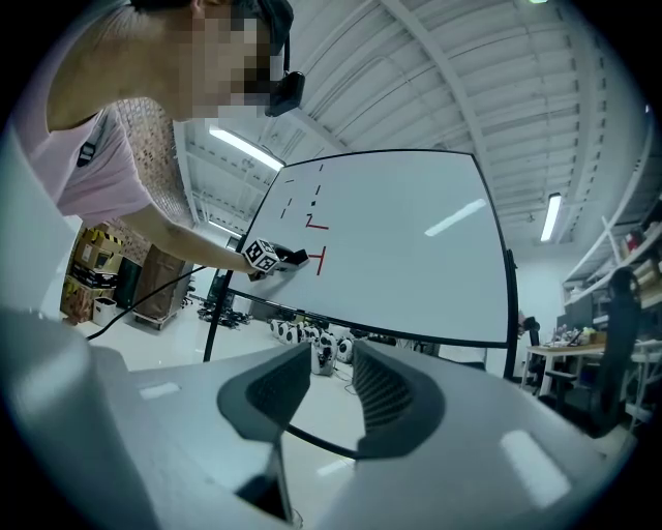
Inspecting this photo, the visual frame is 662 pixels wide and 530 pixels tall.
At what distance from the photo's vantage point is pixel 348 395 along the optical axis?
1.55 metres

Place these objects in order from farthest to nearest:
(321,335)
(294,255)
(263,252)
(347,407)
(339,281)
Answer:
(321,335) > (347,407) > (294,255) > (339,281) > (263,252)

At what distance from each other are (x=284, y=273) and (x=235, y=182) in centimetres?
351.7

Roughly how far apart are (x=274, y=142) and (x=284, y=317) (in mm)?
5139

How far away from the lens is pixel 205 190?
3.27 metres

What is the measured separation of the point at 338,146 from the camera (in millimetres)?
1742

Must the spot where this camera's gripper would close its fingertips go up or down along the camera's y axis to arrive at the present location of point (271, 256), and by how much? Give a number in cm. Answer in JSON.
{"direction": "up", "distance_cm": 8.0}

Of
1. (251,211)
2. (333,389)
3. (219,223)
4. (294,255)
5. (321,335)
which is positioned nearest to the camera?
(294,255)

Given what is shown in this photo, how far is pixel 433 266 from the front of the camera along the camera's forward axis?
0.46 m

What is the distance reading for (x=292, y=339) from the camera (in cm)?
282.4

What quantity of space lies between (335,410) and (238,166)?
13.142 feet

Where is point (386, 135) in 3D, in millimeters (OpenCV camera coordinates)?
(666, -1604, 1547)

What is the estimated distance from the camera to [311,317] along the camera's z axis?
52.9 cm

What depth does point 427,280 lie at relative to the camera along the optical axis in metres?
0.45

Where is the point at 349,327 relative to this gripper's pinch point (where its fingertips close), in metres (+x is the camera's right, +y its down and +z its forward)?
(0.061, 0.149, 0.378)

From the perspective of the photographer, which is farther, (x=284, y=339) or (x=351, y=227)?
(x=284, y=339)

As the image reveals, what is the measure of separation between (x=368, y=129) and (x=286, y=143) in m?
1.20

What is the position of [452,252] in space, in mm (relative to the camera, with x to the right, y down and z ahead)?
(407, -44, 453)

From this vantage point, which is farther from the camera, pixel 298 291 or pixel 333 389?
pixel 333 389

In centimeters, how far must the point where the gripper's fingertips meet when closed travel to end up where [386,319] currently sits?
40.4

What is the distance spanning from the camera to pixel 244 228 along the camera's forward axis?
4629 millimetres

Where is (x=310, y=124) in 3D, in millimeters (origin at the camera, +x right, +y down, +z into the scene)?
(-255, -1671, 1485)

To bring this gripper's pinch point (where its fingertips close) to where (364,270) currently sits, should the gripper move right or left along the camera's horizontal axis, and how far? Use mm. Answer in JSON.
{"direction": "right", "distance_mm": 118}

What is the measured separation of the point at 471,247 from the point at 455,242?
5.9cm

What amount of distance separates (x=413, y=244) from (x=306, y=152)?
2.33 metres

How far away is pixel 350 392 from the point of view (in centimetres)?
164.0

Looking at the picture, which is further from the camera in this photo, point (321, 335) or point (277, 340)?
point (277, 340)
